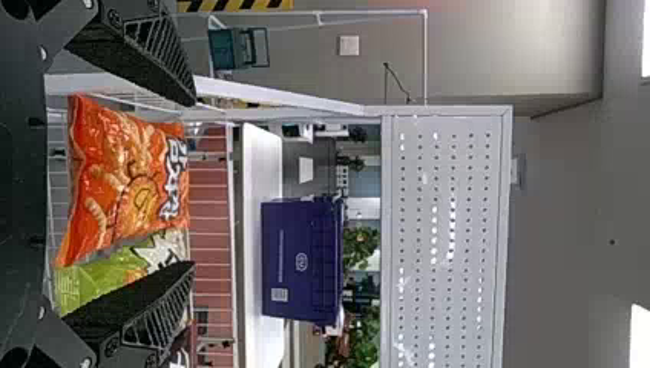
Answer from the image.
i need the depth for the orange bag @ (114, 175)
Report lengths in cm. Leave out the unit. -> 30.4
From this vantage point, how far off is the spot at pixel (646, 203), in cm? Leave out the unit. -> 169.5
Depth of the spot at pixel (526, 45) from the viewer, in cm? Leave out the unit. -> 204.0
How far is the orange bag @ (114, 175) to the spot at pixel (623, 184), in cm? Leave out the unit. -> 242.5
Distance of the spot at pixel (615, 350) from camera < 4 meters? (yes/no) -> Yes
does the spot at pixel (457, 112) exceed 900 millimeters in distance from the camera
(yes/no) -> No
